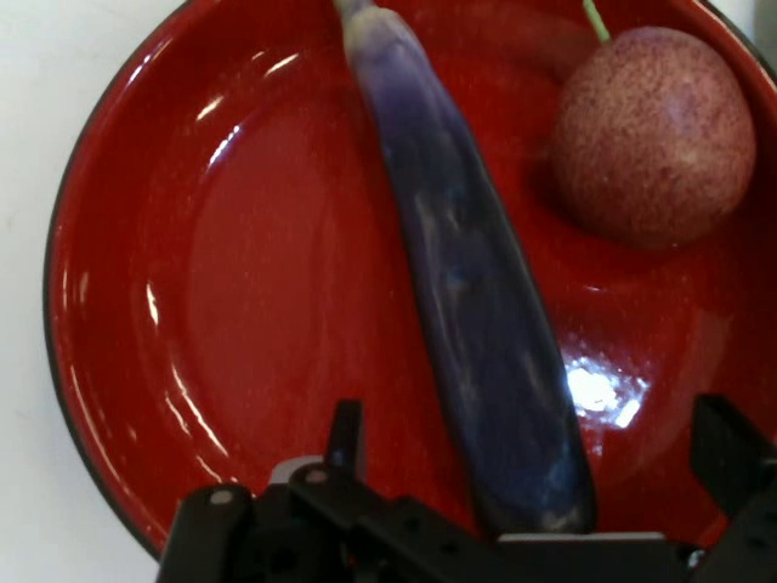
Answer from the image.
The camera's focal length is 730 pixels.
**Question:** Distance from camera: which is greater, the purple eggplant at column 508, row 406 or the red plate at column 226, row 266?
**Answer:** The red plate.

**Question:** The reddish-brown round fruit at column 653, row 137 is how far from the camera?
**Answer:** Approximately 20.5 cm.

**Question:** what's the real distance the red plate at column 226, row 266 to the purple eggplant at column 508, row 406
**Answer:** Approximately 11.8 cm.

